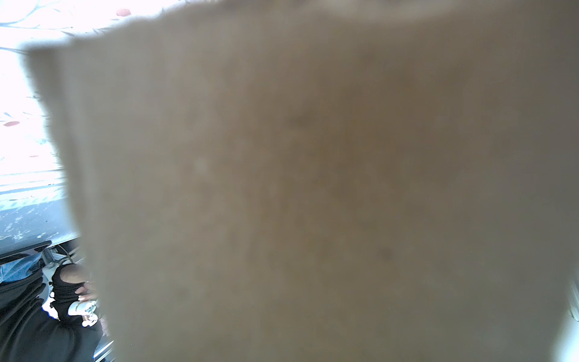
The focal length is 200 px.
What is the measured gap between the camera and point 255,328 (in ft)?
0.221

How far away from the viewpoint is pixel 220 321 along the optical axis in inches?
2.74

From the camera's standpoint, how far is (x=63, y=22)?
131mm

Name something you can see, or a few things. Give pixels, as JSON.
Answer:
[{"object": "cardboard", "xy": [313, 188]}]

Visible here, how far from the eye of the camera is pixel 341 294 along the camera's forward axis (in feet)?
0.222
